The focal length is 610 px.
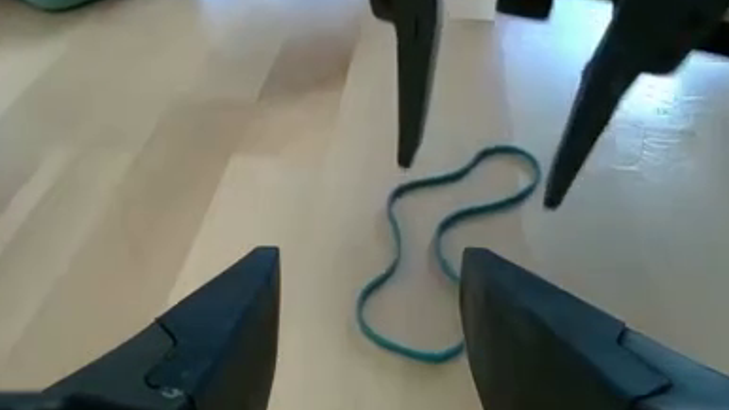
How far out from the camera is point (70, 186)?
0.279 metres

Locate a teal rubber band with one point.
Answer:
(437,246)

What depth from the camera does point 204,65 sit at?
362 mm

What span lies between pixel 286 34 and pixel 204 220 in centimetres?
17.4

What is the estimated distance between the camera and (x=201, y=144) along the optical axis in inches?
11.99

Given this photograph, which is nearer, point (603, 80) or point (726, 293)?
point (603, 80)

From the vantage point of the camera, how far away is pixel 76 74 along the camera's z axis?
35.1cm

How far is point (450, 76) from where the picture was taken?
358 millimetres

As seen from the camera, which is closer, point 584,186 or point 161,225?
point 161,225

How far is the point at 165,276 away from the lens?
24.2cm

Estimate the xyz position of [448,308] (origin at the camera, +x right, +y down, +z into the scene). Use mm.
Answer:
(31, 39, 236)

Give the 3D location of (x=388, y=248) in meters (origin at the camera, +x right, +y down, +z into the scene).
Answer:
(0.009, 0.018, 0.258)

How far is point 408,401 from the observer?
0.208 m

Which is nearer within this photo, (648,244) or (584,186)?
(648,244)

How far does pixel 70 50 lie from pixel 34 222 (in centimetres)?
16.0

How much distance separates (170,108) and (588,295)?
0.226 meters

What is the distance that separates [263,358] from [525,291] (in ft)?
0.126

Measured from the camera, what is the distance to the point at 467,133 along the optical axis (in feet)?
1.041
